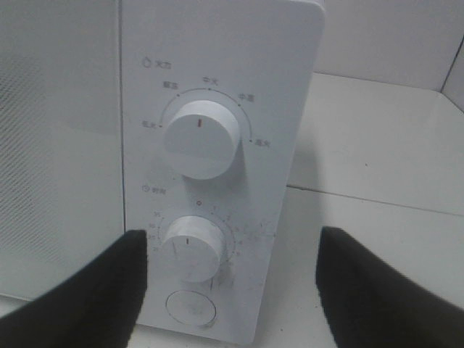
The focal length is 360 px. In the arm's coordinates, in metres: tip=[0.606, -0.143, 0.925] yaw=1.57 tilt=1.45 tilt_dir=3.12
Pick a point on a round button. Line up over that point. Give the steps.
Round button: pixel (190, 308)
Going straight down, the gripper lands: below the picture
Gap right in the picture ≈ -0.005 m
Gap up in the picture ≈ 0.084 m
Picture right, in the arm's axes = (cos(yaw), sin(yaw)) = (cos(1.57), sin(1.57)) = (0.001, 1.000)
Picture up, in the arm's axes = (-sin(yaw), cos(yaw)) = (-1.000, 0.001)
Move = gap right × picture right + gap up × picture up = -0.005 × (0.001, 1.000) + 0.084 × (-1.000, 0.001) = (-0.084, -0.005) m
New position = tip + move = (0.606, -0.143) + (-0.084, -0.005) = (0.522, -0.148) m
Distance to move = √((-0.084)² + (-0.005)²) = 0.084 m
Lined up already (within 0.02 m)? 0.084 ≥ 0.02, so no
